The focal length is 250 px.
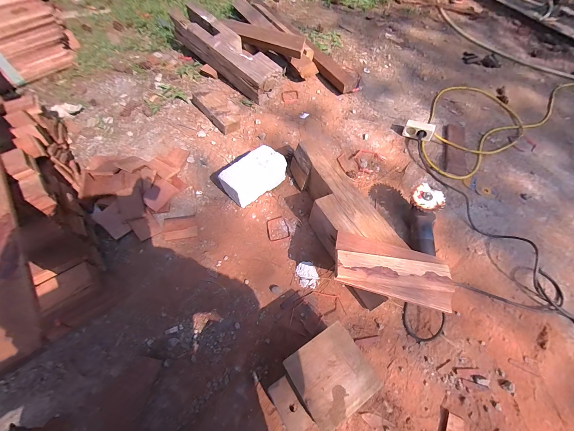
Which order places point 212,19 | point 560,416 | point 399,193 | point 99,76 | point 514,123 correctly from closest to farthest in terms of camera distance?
point 560,416 → point 399,193 → point 514,123 → point 212,19 → point 99,76

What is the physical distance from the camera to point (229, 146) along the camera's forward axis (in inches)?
38.89

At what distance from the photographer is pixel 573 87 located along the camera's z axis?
1.326 meters

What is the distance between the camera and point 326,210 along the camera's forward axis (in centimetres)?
67.8

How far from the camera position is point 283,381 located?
529 mm

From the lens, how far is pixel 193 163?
941 mm

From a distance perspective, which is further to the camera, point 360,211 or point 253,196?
point 253,196

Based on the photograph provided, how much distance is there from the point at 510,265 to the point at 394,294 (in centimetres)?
46.3

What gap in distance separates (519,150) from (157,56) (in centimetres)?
175.5

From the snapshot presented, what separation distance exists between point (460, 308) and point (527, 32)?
78.97 inches

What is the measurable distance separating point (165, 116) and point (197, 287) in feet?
2.608

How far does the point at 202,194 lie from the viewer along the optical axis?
867 mm

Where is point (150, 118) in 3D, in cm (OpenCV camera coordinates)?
(-58.8, -41.9, 108.7)

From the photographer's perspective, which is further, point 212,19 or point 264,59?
point 212,19

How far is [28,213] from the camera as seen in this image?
1.818 feet

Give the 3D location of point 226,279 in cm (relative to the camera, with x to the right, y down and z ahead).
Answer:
(-17.1, 18.1, 70.9)

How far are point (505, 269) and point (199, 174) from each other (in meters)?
1.016

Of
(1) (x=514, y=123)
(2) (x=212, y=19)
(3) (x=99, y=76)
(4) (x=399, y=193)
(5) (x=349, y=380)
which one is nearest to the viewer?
(5) (x=349, y=380)

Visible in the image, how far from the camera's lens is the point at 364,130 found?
1046 mm

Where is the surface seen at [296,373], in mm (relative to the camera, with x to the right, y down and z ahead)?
(18, 304, 484)

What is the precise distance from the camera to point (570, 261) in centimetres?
75.2

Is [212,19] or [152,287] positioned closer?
[152,287]

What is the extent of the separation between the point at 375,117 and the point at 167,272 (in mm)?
1011
